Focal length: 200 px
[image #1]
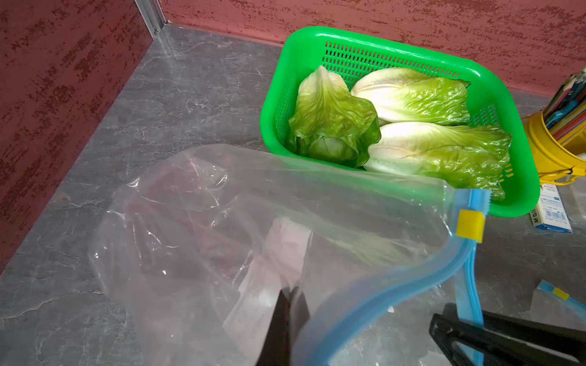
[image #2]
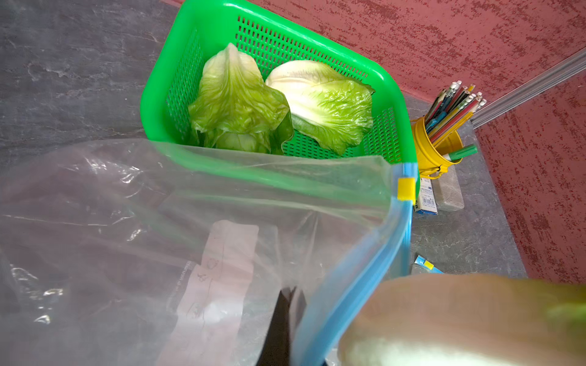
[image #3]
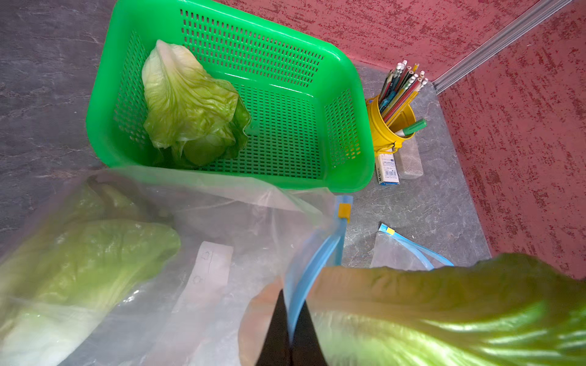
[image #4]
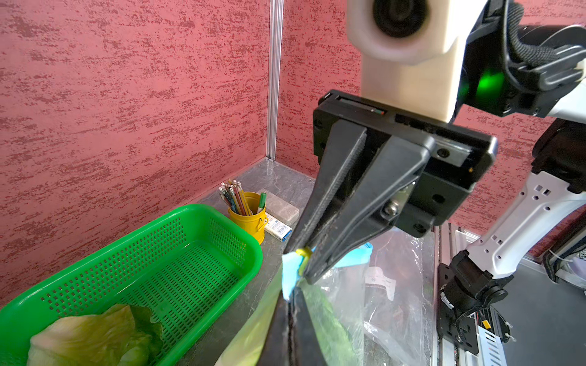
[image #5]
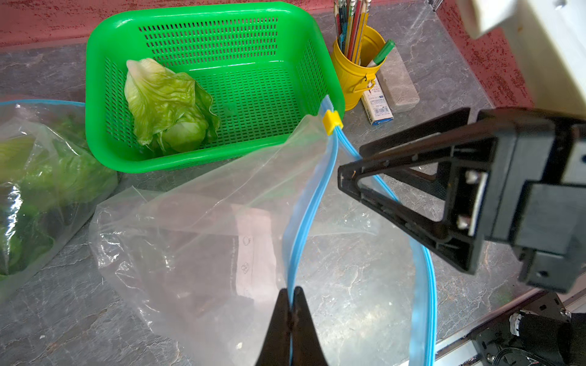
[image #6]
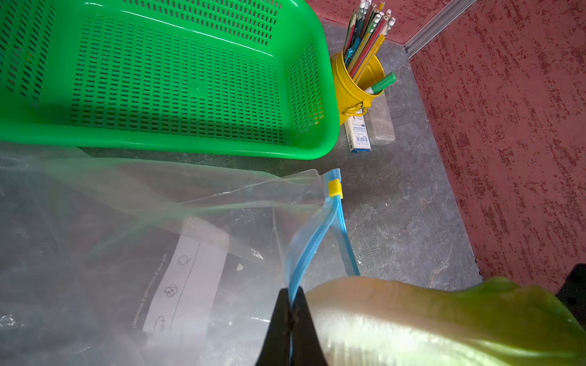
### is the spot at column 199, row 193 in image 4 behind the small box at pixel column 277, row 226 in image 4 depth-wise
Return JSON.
{"result": true}

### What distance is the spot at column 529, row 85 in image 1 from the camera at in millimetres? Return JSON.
{"result_mm": 503}

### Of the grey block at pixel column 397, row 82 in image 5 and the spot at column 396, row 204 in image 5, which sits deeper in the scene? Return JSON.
{"result": "grey block at pixel column 397, row 82 in image 5"}

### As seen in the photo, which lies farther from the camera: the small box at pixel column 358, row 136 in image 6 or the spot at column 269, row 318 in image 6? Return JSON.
{"result": "small box at pixel column 358, row 136 in image 6"}

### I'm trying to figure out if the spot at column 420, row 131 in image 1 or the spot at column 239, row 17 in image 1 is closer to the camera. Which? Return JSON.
{"result": "spot at column 420, row 131 in image 1"}

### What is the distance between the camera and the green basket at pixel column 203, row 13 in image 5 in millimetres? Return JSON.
{"result_mm": 357}

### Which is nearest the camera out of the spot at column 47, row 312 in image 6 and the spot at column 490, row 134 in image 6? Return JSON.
{"result": "spot at column 47, row 312 in image 6"}

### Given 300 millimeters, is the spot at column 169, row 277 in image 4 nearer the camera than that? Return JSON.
{"result": false}

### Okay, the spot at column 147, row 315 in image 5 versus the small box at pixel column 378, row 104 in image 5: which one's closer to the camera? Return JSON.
{"result": "spot at column 147, row 315 in image 5"}

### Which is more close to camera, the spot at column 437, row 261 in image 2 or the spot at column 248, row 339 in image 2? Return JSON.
{"result": "spot at column 248, row 339 in image 2"}

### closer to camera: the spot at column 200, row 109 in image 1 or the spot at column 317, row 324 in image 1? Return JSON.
{"result": "spot at column 317, row 324 in image 1"}

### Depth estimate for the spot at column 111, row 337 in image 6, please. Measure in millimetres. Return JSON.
{"result_mm": 216}

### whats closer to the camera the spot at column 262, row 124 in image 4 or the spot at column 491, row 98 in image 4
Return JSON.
{"result": "spot at column 491, row 98 in image 4"}

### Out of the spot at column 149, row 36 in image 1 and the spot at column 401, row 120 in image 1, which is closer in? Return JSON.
{"result": "spot at column 401, row 120 in image 1"}

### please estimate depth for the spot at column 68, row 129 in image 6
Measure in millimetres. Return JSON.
{"result_mm": 167}

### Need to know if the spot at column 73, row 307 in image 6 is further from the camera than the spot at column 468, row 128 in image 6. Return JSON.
{"result": false}

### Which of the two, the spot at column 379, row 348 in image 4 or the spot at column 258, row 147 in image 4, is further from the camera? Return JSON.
{"result": "spot at column 258, row 147 in image 4"}

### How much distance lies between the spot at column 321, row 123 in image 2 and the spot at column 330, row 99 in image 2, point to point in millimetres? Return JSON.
{"result_mm": 35}

